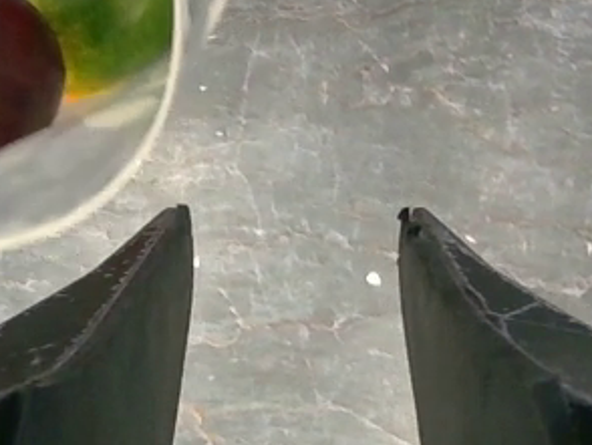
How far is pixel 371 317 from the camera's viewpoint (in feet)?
1.41

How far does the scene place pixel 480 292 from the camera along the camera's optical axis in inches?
4.04

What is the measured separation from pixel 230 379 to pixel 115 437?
0.36 m

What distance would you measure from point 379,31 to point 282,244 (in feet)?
0.41

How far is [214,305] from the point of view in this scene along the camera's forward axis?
0.44 m

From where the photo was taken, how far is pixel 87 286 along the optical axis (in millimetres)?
104

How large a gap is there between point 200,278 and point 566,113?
21.3 centimetres

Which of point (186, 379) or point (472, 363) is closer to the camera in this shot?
point (472, 363)

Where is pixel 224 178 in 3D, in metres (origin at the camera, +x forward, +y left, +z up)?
(0.424, 0.038, 0.024)

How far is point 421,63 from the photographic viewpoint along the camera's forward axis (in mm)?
392

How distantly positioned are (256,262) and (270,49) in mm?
115

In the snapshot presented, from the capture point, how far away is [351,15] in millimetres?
392

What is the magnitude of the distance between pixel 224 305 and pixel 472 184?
0.15 m

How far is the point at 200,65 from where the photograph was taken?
41.2cm

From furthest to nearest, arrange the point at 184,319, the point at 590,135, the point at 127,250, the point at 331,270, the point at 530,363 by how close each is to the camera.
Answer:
the point at 331,270, the point at 590,135, the point at 184,319, the point at 127,250, the point at 530,363

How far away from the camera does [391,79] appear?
0.40 m

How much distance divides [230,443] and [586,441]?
0.42 metres

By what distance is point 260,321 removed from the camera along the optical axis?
0.44m

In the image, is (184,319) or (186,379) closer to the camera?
(184,319)

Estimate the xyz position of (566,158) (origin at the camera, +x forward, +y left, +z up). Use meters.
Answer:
(0.391, -0.136, 0.032)

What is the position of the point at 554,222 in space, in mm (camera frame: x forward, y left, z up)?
(399, -131, 0)

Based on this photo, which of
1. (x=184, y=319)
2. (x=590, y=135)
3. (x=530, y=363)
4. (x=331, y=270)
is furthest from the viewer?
(x=331, y=270)
